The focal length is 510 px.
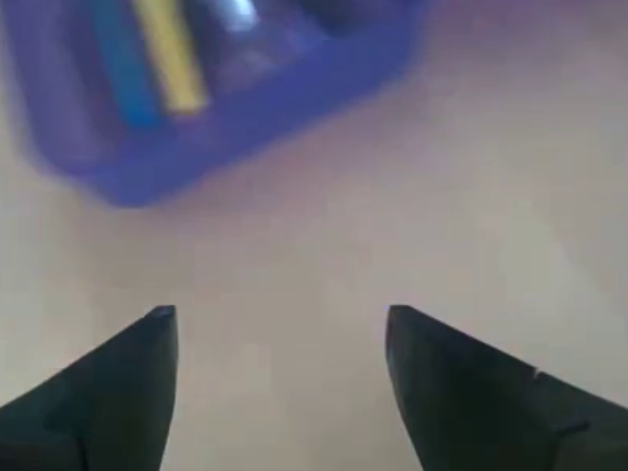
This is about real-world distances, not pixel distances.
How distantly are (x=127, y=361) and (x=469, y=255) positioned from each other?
11.2 cm

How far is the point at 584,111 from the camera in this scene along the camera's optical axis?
0.561 ft

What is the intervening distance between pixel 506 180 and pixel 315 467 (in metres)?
0.102

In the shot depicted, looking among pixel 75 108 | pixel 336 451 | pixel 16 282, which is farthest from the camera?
pixel 75 108

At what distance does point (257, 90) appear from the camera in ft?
0.500

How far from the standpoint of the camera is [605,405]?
0.069m

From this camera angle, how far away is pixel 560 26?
0.603 feet

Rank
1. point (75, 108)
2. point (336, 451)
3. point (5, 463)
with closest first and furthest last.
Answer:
point (5, 463), point (336, 451), point (75, 108)

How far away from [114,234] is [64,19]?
0.112 metres

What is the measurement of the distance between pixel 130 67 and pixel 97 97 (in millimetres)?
18

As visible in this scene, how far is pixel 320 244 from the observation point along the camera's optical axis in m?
0.166

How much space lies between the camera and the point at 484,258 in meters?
0.158

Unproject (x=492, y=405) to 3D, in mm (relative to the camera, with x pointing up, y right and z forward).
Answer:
(-23, 24, 73)

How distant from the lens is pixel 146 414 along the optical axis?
75mm

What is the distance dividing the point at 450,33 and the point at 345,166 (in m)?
0.062

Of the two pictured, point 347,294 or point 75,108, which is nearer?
point 347,294

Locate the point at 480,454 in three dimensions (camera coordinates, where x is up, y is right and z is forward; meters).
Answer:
(-0.032, 0.024, 0.077)

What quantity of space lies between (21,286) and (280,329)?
3.81 inches

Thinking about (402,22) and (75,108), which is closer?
(402,22)

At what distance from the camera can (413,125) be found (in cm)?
17.7

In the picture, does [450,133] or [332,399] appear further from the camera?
[450,133]

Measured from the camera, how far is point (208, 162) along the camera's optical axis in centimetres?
17.1

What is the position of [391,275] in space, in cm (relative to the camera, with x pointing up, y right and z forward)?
(-1.2, 2.3, 15.9)
